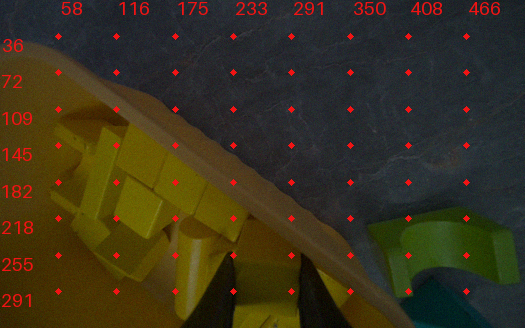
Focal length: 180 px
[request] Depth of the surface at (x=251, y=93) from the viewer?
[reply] 5.0 inches.
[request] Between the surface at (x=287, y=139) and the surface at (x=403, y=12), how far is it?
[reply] 3.7 inches.
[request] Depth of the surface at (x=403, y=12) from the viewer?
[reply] 4.2 inches.
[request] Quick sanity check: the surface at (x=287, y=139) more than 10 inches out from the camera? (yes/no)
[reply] No.
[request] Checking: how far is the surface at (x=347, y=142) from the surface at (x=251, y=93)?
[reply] 2.8 inches.
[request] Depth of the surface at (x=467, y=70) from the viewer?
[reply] 4.1 inches.
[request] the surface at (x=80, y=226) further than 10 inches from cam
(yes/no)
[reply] No.
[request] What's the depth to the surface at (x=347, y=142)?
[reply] 4.8 inches.
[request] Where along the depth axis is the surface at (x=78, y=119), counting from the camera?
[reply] 4.9 inches.
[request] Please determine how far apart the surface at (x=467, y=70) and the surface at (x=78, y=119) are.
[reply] 9.6 inches.
